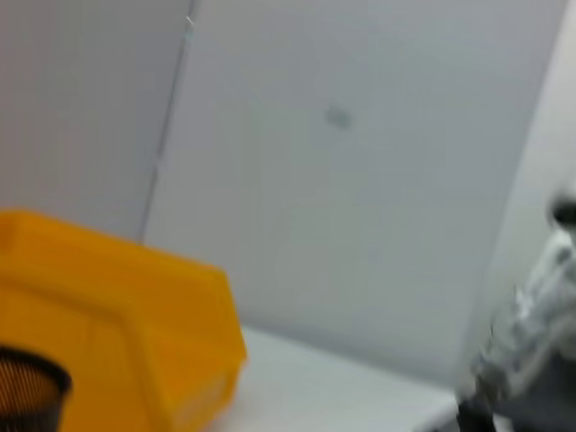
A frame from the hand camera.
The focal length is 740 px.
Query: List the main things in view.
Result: Yellow-orange bin, black mesh container, white surface, pale wall panels, blurry silvery object
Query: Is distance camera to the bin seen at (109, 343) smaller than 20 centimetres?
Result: no
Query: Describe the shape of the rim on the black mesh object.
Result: Rounded, curved rim
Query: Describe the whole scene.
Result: A blurry, tilted view shows a yellow-orange plastic bin on the left, with part of a black mesh container in front of it at the lower left corner. Behind them are a white surface and plain pale grey panels with a dark seam and a small grey spot. A blurry silvery and dark object is partly visible at the right edge.
